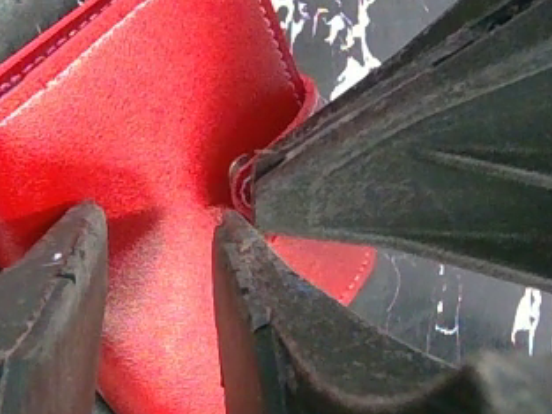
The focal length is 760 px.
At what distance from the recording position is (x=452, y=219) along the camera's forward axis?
0.157 metres

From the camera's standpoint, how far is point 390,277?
0.255 m

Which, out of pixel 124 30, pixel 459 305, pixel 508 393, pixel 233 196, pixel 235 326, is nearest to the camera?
pixel 508 393

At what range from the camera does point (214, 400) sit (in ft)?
0.593

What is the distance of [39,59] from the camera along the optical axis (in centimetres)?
14.3

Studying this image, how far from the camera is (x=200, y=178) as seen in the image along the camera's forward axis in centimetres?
16.3

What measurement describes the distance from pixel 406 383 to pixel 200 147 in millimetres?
95

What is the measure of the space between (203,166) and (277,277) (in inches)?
2.40

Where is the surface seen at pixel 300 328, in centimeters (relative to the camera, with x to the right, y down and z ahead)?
(0.2, 1.4, 8.9)

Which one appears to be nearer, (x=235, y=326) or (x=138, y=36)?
(x=235, y=326)

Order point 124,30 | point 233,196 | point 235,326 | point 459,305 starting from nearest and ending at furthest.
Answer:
point 235,326 → point 124,30 → point 233,196 → point 459,305

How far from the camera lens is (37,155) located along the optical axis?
5.29 inches

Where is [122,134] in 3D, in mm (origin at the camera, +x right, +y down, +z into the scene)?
(-30, -14, 146)

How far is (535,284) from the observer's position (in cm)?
15.5

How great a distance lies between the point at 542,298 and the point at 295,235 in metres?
0.219

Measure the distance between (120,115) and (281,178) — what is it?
0.110 ft

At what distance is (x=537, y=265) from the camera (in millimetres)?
156

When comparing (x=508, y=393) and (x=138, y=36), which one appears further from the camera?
(x=138, y=36)

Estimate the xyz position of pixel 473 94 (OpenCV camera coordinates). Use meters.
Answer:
(0.033, -0.019, 0.133)

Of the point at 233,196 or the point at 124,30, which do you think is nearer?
the point at 124,30

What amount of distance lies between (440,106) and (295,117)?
0.048 m

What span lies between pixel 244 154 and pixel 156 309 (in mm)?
39

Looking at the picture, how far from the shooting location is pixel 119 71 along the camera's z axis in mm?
141
